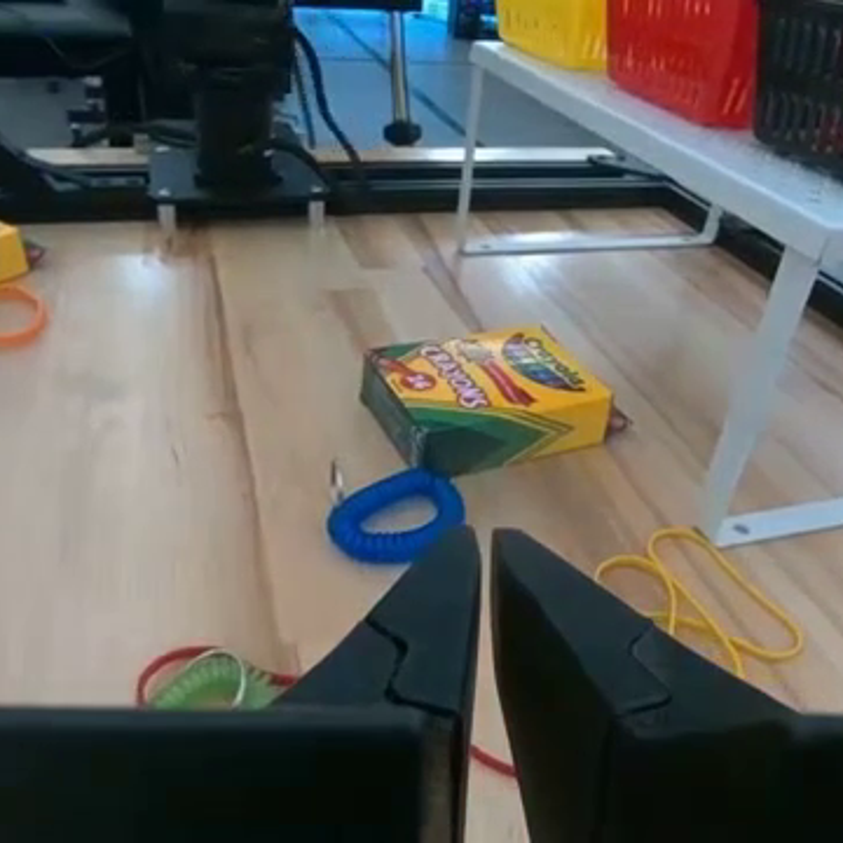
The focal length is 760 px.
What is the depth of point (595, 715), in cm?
6.0
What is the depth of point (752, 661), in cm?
26.3
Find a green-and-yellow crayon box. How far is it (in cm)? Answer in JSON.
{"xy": [483, 401], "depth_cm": 33.6}
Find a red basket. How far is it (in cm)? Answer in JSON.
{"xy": [680, 43], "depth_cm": 32.6}
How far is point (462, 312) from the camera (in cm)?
46.9
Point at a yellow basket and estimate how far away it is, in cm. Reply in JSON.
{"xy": [546, 38], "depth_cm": 42.2}
